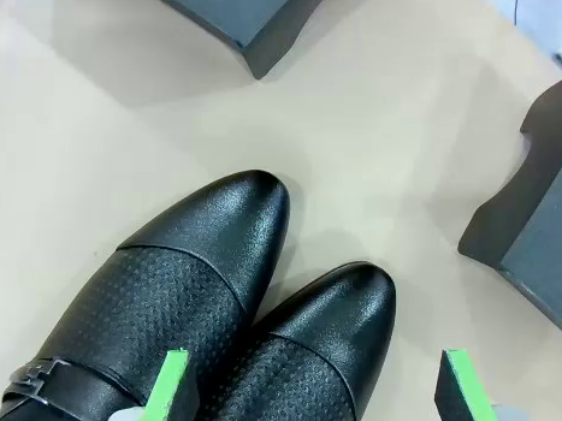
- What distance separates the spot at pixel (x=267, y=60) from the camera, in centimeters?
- 26.9 cm.
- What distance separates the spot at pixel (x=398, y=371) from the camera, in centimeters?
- 25.6 cm.
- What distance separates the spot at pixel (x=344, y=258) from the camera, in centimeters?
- 26.7 cm.
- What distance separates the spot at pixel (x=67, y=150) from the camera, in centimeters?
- 26.1 cm.
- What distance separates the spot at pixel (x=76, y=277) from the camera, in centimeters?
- 24.6 cm.
